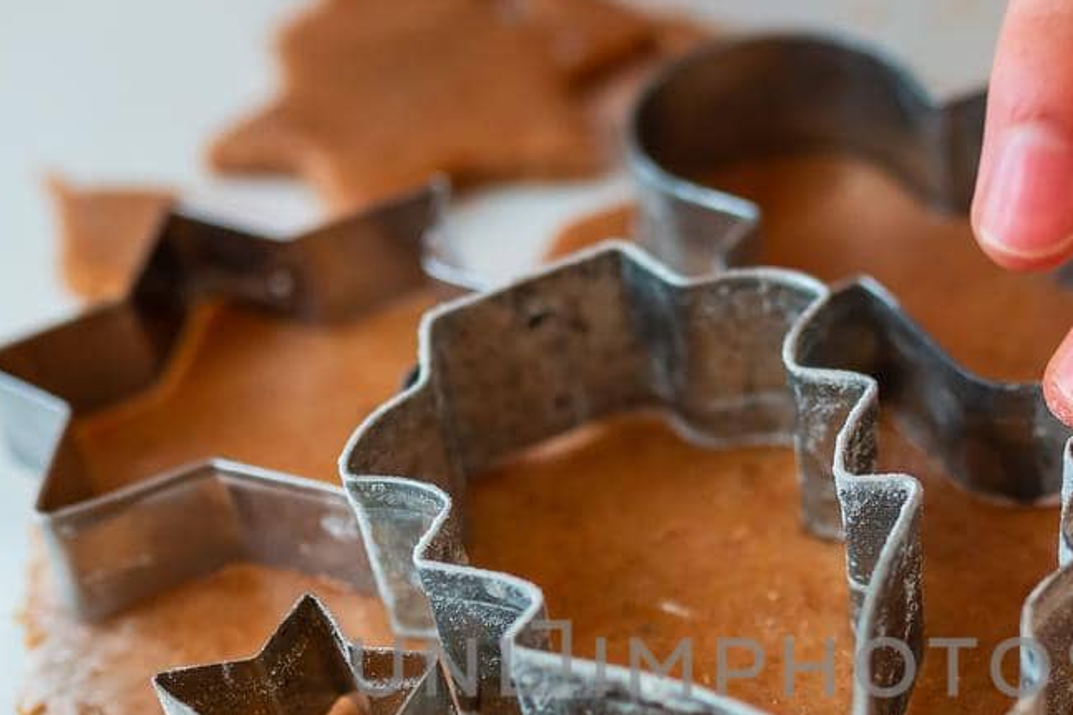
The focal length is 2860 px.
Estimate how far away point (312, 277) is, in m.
0.267
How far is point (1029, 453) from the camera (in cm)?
23.7
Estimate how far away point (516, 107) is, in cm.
29.6
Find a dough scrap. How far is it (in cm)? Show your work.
Location: (450, 80)
Edge pixels: (218, 138), (700, 38)
Span in the image = sqrt((700 - 218)^2 + (138 - 38)^2) = 492 px
Physical span ≈ 5.2 cm
Distance from the camera = focal length * physical span / span in the image = 2860 * 5.2 / 492 = 30.2 cm
